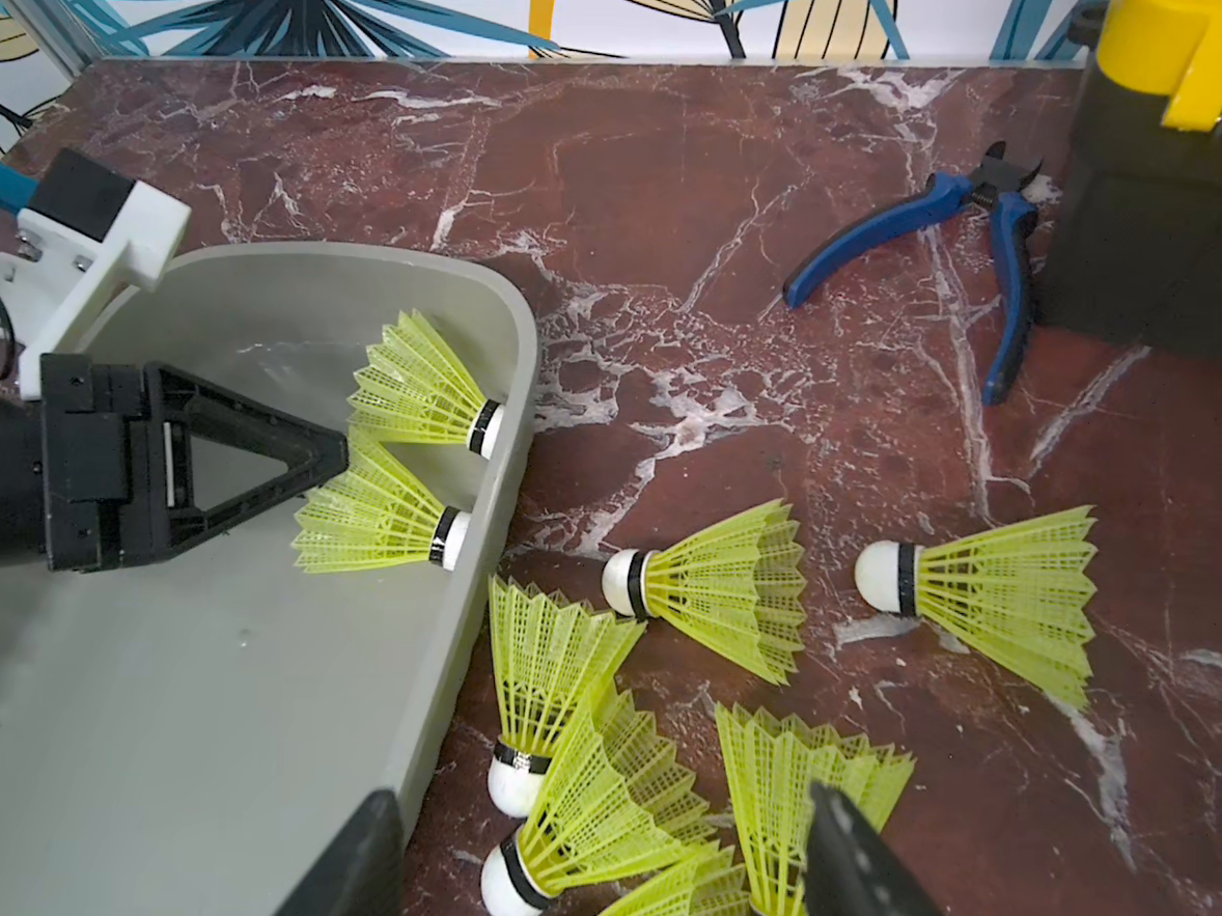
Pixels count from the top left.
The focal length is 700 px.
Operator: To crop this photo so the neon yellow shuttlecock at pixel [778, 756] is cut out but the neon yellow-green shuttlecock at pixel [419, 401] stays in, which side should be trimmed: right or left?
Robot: right
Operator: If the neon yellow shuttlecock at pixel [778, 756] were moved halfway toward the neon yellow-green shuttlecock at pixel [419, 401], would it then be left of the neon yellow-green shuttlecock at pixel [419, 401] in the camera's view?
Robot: no
